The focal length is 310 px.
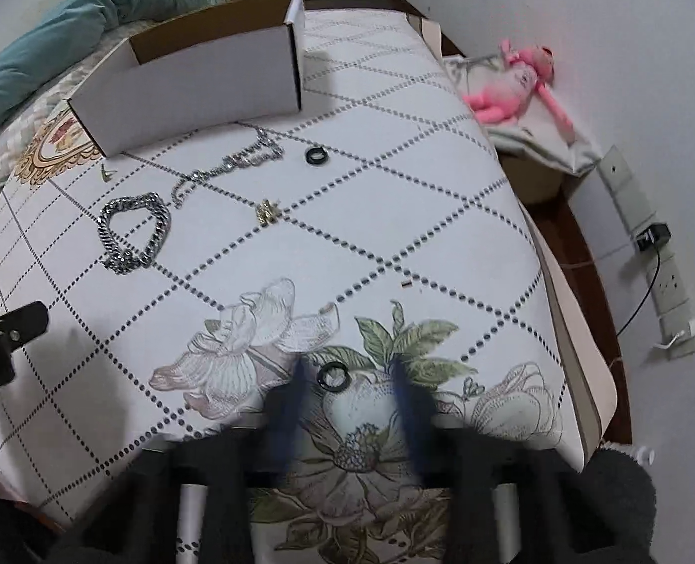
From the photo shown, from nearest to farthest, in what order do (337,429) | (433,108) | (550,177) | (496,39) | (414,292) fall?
1. (337,429)
2. (414,292)
3. (433,108)
4. (550,177)
5. (496,39)

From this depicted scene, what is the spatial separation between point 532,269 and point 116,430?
0.233 meters

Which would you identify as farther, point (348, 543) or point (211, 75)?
point (211, 75)

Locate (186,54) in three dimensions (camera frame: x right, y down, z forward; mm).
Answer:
(-98, -139, 131)

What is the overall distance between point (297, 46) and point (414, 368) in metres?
0.202

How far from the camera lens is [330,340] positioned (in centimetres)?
13.2

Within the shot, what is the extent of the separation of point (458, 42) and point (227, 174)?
1284mm

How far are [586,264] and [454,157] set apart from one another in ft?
2.073

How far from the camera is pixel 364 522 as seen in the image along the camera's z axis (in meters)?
0.099

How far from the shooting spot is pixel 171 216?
0.159 metres

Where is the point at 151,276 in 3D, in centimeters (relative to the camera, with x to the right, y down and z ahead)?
(-10.6, -0.3, 14.4)

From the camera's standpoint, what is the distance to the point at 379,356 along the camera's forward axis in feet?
0.422

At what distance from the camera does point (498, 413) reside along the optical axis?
117mm

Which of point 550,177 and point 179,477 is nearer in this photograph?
point 179,477

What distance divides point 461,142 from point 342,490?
0.680 ft

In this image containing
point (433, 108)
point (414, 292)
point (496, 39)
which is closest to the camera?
point (414, 292)

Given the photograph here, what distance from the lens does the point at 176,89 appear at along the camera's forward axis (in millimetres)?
153

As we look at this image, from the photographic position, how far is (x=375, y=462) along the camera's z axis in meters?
0.110

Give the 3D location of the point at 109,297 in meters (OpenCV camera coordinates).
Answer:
(-0.136, 0.009, 0.139)

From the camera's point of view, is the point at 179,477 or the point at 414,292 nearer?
the point at 179,477

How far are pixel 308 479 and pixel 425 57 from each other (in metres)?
0.335

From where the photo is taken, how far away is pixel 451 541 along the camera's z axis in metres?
0.043

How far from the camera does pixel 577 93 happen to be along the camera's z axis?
0.455 metres
